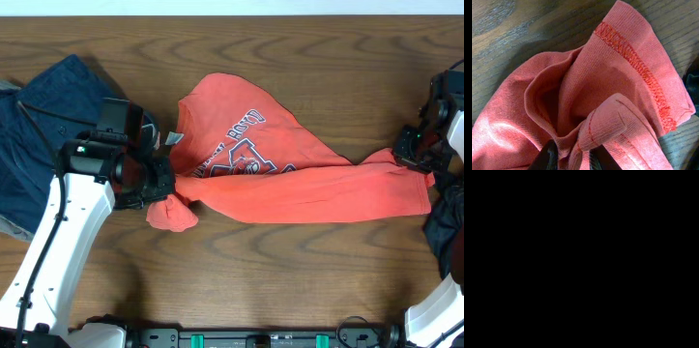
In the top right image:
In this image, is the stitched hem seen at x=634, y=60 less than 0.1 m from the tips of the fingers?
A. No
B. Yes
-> B
